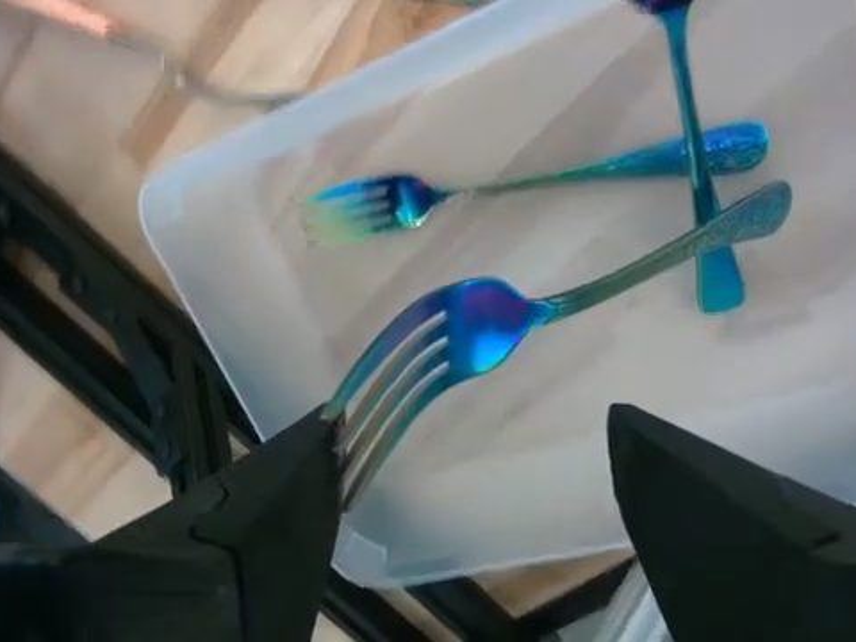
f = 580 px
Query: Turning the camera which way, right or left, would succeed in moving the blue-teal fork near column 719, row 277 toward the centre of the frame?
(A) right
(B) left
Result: (A)
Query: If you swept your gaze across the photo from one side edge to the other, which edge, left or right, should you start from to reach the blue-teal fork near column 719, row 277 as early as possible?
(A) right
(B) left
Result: (A)
